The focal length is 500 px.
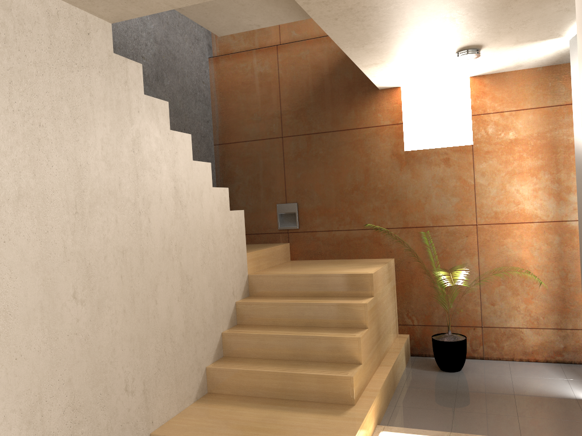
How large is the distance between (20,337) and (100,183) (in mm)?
859

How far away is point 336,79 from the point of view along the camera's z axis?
16.1 feet

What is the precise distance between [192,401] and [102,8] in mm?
2427

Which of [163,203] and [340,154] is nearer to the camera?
[163,203]

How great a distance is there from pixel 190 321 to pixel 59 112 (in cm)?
159

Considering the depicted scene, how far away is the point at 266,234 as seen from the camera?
5218mm

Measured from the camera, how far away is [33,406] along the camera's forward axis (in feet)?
7.13

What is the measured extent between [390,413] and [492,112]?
8.79 feet

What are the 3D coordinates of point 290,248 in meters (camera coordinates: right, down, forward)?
(-0.01, 0.31, 5.13)

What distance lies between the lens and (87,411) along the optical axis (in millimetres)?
2466

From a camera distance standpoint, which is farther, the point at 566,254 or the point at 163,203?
the point at 566,254

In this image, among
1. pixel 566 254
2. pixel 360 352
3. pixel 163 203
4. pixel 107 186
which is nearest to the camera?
pixel 107 186

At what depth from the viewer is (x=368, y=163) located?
15.8 feet

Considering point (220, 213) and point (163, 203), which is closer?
point (163, 203)

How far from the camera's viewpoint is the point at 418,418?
3.38 meters

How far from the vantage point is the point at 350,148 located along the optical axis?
4.86 m

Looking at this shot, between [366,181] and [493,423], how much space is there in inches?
93.5

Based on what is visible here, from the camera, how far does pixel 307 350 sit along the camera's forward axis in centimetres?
350

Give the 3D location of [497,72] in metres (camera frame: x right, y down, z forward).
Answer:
(1.79, -1.26, 4.38)

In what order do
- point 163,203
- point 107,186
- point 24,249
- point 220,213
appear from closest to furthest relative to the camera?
point 24,249 < point 107,186 < point 163,203 < point 220,213

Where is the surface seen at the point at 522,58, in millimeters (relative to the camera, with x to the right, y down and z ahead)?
(1821, -1257, 3972)

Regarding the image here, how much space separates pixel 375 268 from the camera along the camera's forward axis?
13.4 ft

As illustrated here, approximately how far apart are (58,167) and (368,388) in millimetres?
2372
